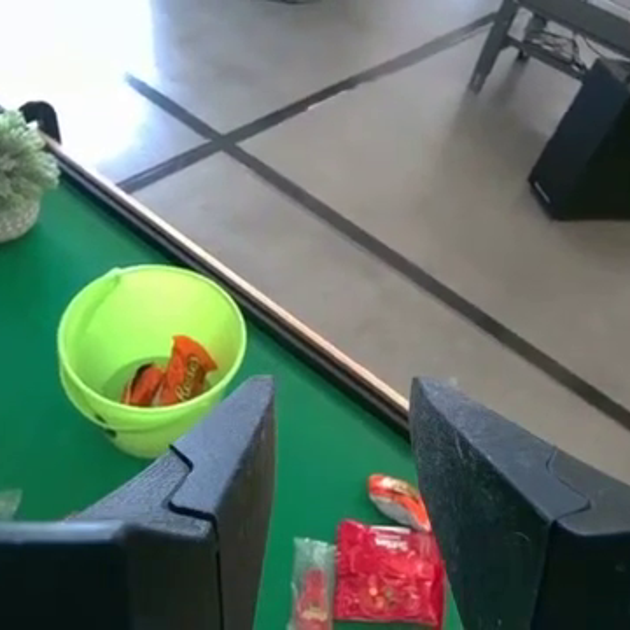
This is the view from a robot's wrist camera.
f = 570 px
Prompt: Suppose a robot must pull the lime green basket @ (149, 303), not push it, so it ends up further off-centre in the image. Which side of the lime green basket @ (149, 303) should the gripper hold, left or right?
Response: left

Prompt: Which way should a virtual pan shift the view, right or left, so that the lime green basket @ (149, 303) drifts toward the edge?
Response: right

